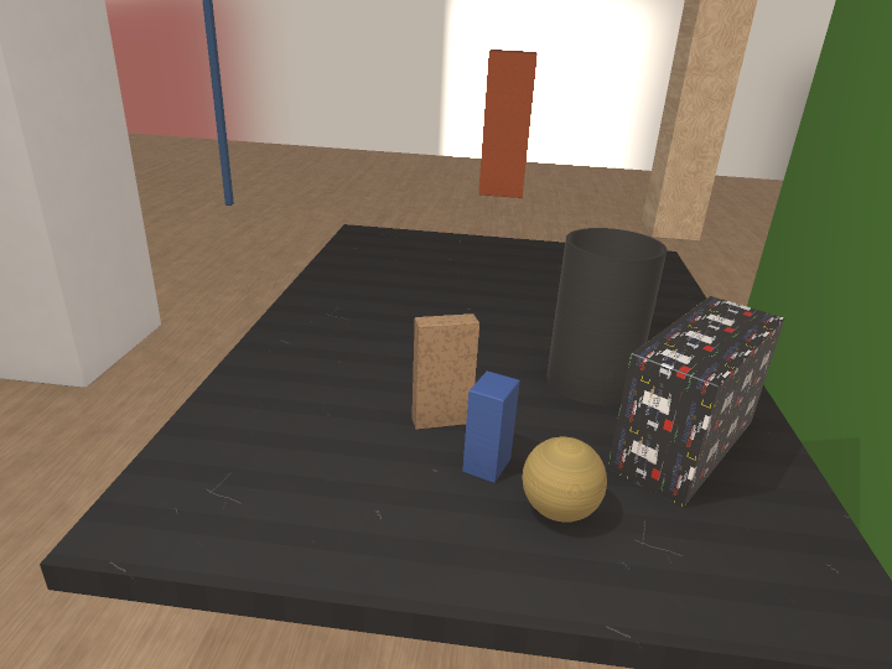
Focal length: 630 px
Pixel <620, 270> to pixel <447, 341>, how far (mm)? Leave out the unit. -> 179
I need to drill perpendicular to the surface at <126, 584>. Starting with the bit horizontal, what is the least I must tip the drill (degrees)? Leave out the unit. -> 0
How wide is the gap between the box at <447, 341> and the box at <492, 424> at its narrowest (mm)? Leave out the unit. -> 41
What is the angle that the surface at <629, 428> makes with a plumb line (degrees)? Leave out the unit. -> 0
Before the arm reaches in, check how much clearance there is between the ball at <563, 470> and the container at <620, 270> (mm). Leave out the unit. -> 141
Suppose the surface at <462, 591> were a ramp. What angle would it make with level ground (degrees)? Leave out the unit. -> 0
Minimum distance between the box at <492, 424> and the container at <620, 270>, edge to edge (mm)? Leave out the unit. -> 131
